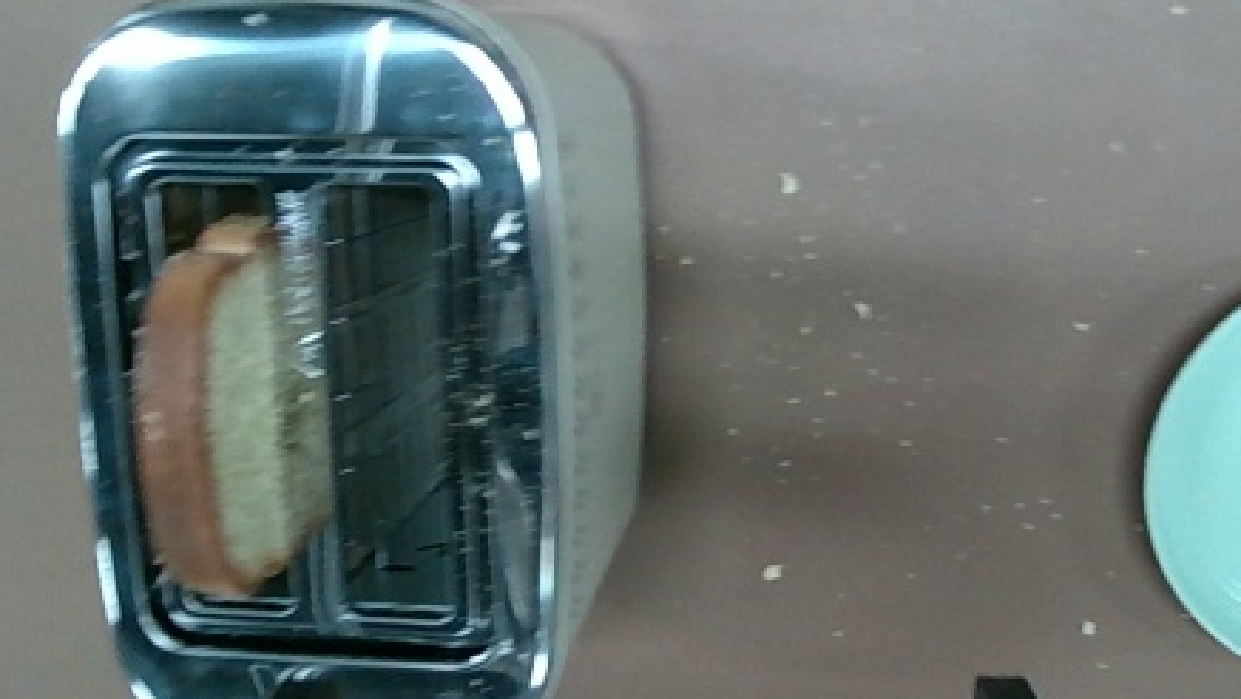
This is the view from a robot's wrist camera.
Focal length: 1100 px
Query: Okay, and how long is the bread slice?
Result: 10.6 cm.
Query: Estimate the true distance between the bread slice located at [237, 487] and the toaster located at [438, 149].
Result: 11.1 cm.
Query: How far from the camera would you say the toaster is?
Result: 31.7 cm.
